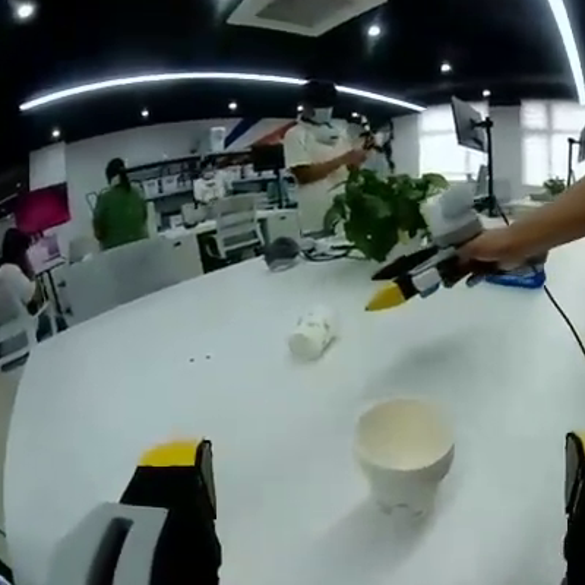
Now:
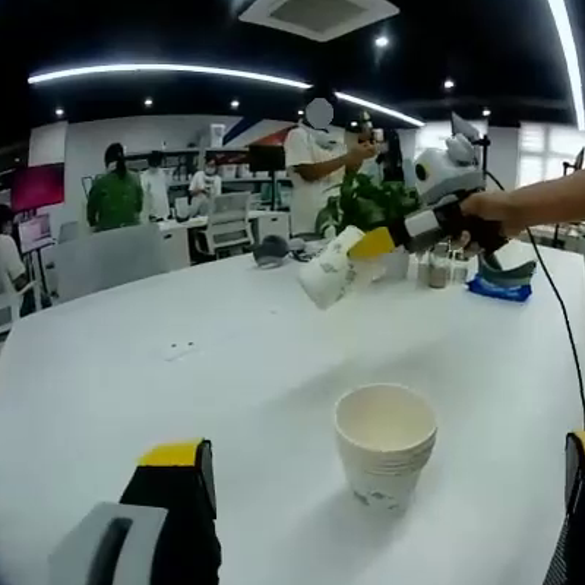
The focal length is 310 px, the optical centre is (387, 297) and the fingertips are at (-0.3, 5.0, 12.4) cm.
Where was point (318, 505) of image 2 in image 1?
[341, 515]
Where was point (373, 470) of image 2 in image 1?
[396, 482]
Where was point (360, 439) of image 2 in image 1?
[381, 458]
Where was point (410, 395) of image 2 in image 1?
[427, 409]
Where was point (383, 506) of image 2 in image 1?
[407, 515]
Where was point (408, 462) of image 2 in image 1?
[429, 476]
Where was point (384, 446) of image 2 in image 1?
[404, 464]
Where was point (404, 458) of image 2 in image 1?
[424, 473]
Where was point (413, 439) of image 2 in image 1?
[431, 456]
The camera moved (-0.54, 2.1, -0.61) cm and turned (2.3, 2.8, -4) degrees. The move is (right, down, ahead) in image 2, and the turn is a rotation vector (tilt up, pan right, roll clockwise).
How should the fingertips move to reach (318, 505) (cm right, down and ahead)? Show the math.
Same point in image 1: (341, 515)
Lens distortion: too large to triangulate
Estimated depth ≈ 22.8 cm
Right of the camera ≈ -6.3 cm
Down from the camera ≈ 18.8 cm
Offset = (right, down, depth) - fingertips = (-6.3, 18.8, 22.8) - (-0.3, 5.0, 12.4) = (-6.0, 13.8, 10.4) cm
Would the fingertips close on that exact spot? no
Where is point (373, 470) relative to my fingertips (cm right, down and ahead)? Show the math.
Same point in image 1: (396, 482)
Lens distortion: too large to triangulate
Estimated depth ≈ 18.3 cm
Right of the camera ≈ -0.9 cm
Down from the camera ≈ 11.5 cm
Offset = (right, down, depth) - fingertips = (-0.9, 11.5, 18.3) - (-0.3, 5.0, 12.4) = (-0.6, 6.5, 5.9) cm
Would the fingertips close on that exact spot? no
